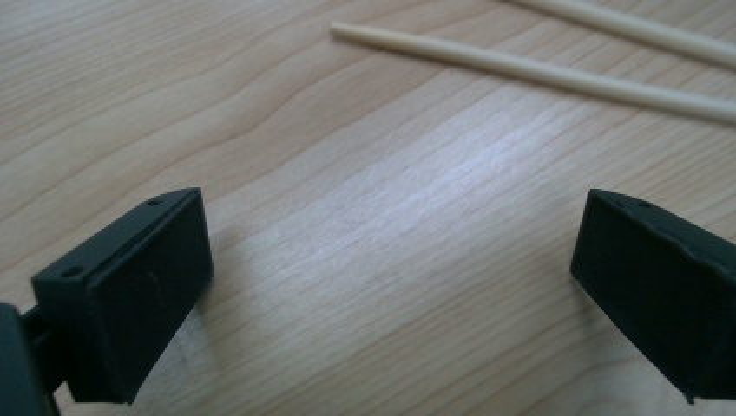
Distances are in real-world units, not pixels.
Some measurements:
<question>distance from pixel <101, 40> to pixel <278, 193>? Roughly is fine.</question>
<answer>85 millimeters</answer>
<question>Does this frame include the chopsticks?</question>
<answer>yes</answer>
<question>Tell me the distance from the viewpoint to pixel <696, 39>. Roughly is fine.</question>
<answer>Somewhere near 128 millimeters.</answer>
